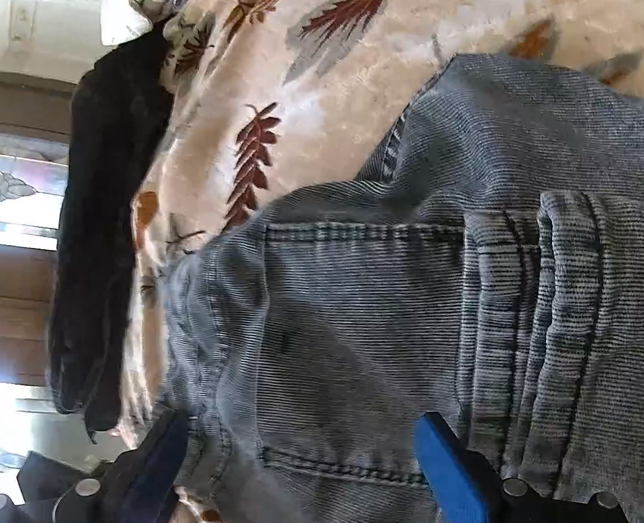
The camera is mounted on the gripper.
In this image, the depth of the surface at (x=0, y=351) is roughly 68.7 centimeters.
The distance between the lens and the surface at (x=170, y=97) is 50.5 centimeters.
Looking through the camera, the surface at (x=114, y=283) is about 46.0 centimeters away.
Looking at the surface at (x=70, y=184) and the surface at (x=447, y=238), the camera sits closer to the surface at (x=447, y=238).
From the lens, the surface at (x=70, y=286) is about 43.0 centimeters away.
